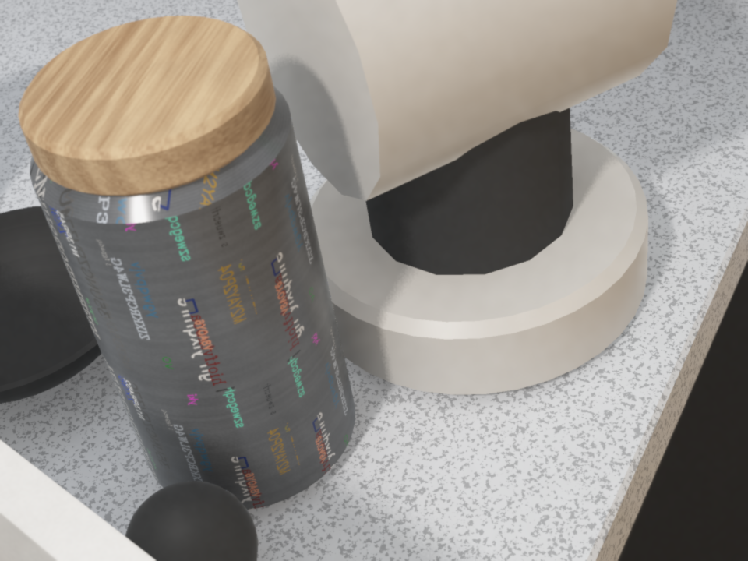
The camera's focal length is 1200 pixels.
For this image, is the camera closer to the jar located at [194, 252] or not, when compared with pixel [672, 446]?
yes
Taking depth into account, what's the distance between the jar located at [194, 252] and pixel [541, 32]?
4.6 inches
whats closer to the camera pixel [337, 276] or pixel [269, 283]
pixel [269, 283]
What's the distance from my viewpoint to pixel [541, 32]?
13.4 inches
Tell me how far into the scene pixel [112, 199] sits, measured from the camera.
12.0 inches
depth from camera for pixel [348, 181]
14.7 inches
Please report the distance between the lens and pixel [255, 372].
13.6 inches
